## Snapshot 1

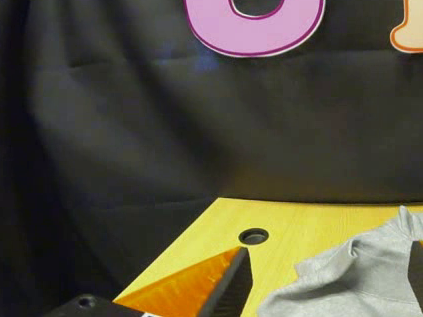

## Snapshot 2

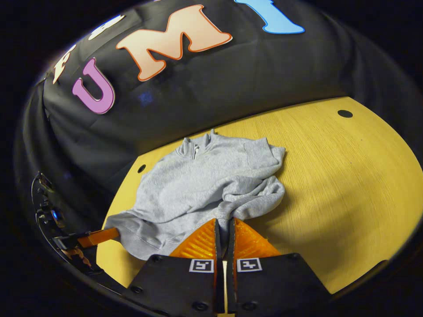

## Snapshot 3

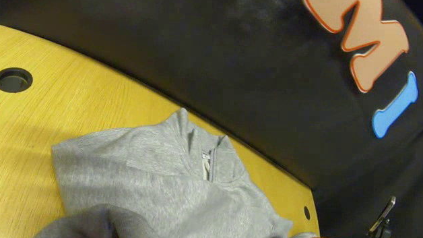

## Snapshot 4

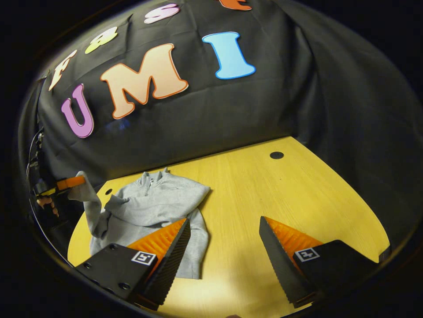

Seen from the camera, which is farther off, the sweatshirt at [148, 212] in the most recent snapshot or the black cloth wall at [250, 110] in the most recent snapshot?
the black cloth wall
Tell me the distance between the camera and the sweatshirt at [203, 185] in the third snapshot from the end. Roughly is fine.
311 millimetres
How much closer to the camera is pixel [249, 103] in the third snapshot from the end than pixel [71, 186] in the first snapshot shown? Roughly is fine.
297 millimetres
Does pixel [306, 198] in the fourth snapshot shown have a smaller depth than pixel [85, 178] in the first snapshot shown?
yes
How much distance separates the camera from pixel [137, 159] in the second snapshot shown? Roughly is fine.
749 millimetres
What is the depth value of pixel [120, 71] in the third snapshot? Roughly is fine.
348 millimetres
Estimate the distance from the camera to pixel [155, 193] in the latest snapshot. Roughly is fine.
460 millimetres
